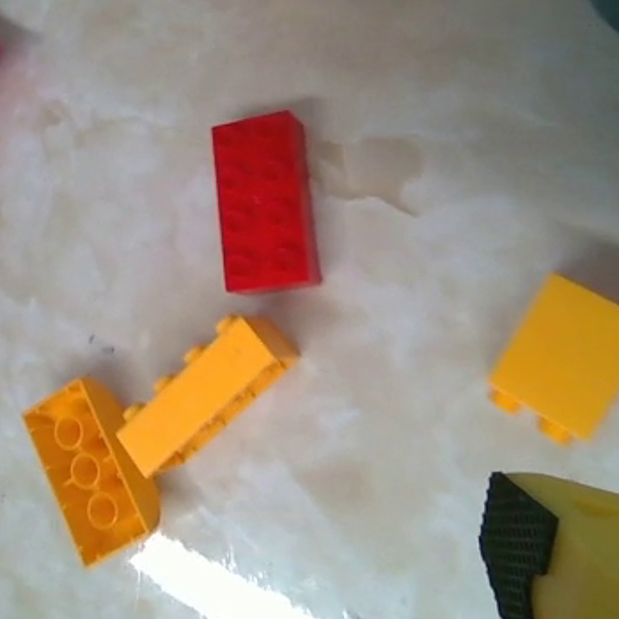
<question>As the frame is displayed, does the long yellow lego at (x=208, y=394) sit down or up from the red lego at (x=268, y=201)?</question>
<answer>Down.</answer>
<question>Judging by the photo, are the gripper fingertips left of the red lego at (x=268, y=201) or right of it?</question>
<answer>Left.</answer>
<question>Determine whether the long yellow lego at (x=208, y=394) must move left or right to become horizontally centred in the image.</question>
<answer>Right.</answer>
